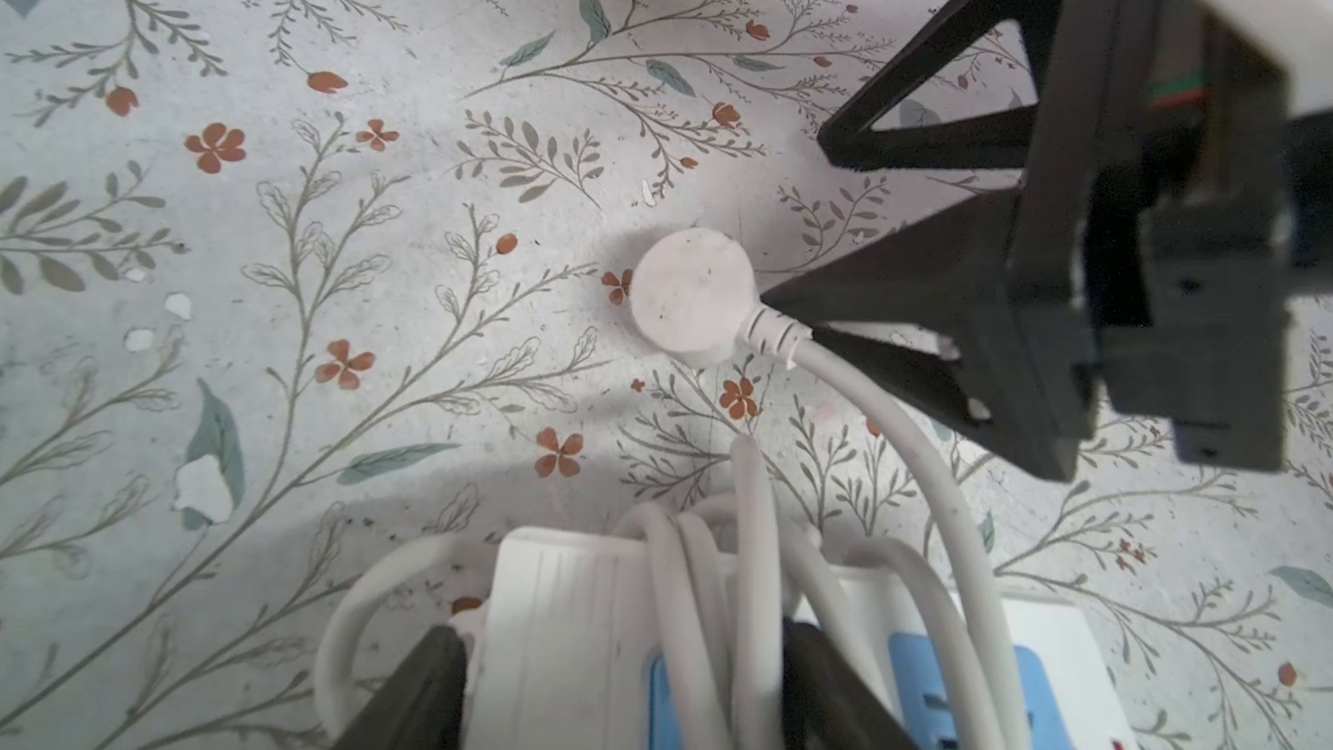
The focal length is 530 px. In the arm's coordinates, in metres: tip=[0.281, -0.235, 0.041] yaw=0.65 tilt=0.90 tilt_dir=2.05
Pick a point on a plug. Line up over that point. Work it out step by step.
Plug: pixel (687, 294)
Spot straight below the gripper: (635, 650)
Offset right in the picture: about 0.020 m
Offset up in the picture: about 0.081 m
Picture right, in the arm's axes = (cos(yaw), sin(yaw)) = (cos(0.65), sin(0.65)) = (0.796, 0.605)
Picture up, in the arm's axes = (-sin(yaw), cos(yaw)) = (-0.605, 0.796)
Move = offset right * picture right + offset up * picture up = 0.020 * (0.796, 0.605) + 0.081 * (-0.605, 0.796) = (-0.033, 0.077) m
Target = tip + move = (0.281, -0.235) + (-0.033, 0.077) = (0.248, -0.158) m
Distance to move = sqrt((-0.033)^2 + 0.077^2) = 0.084 m
Lined up before moving (within 0.02 m)? 0.084 >= 0.02, so no
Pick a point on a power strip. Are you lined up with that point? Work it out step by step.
Power strip: pixel (560, 645)
Spot straight below the gripper: (635, 650)
Offset right in the picture: about -0.013 m
Offset up in the picture: about 0.001 m
Picture right, in the arm's axes = (cos(yaw), sin(yaw)) = (cos(0.65), sin(0.65)) = (0.796, 0.605)
Picture up, in the arm's axes = (-sin(yaw), cos(yaw)) = (-0.605, 0.796)
Move = offset right * picture right + offset up * picture up = -0.013 * (0.796, 0.605) + 0.001 * (-0.605, 0.796) = (-0.011, -0.007) m
Target = tip + move = (0.281, -0.235) + (-0.011, -0.007) = (0.270, -0.242) m
Distance to move = sqrt((-0.011)^2 + (-0.007)^2) = 0.013 m
Lined up (within 0.02 m)? 0.013 < 0.02, so yes
